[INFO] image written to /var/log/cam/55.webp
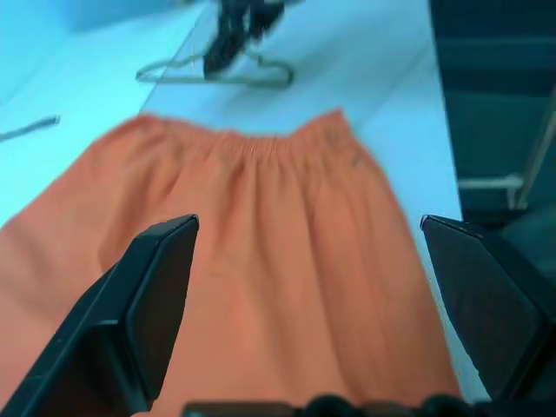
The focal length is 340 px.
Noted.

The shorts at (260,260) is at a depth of twenty-four centimetres.
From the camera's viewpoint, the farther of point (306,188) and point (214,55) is point (214,55).
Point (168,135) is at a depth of thirty-six centimetres.
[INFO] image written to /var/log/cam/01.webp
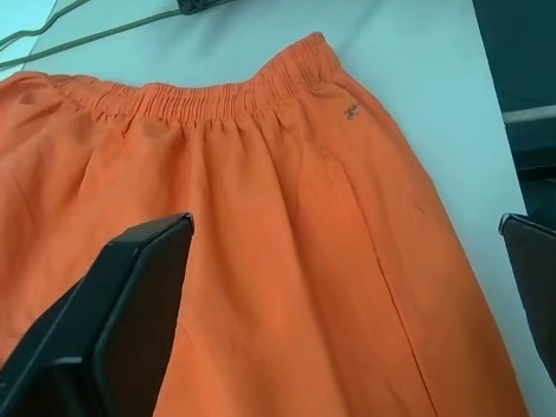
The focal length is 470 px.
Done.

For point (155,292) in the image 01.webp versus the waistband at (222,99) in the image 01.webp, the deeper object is the waistband at (222,99) in the image 01.webp.
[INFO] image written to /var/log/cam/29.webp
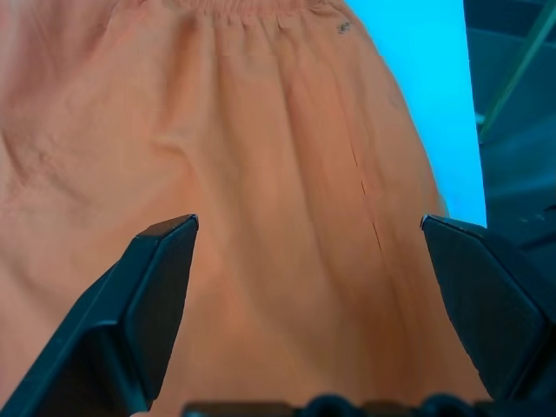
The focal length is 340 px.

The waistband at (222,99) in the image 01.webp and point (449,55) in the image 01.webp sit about fourteen centimetres from each other.
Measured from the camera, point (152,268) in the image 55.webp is seven centimetres away.
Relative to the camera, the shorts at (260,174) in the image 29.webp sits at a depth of seventeen centimetres.
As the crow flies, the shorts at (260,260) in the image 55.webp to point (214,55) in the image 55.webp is twenty-five centimetres.
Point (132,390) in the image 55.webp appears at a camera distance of seven centimetres.
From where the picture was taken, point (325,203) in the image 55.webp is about twenty-six centimetres away.
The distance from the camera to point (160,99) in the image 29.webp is nineteen centimetres.
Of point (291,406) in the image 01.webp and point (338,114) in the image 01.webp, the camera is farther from point (338,114) in the image 01.webp.
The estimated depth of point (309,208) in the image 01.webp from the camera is twenty-two centimetres.
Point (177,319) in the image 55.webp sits nine centimetres from the camera.
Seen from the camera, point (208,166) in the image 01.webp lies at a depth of twenty-six centimetres.
